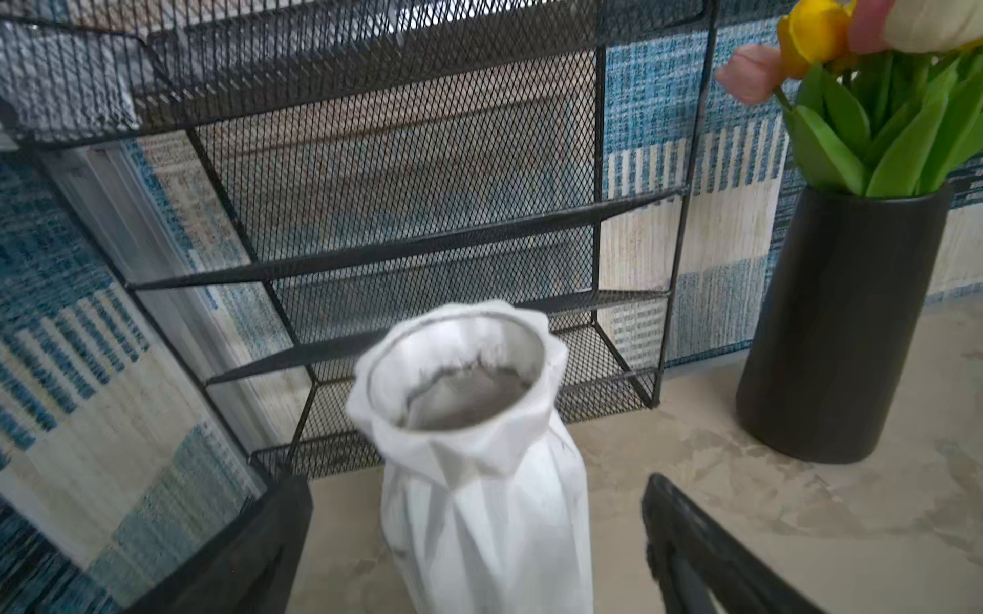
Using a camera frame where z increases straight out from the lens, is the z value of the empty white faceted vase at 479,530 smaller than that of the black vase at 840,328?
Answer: yes
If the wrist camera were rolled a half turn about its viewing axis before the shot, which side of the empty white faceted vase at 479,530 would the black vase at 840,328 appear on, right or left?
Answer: left
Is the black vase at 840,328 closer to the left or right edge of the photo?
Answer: right
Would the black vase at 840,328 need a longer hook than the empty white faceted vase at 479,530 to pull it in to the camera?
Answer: yes
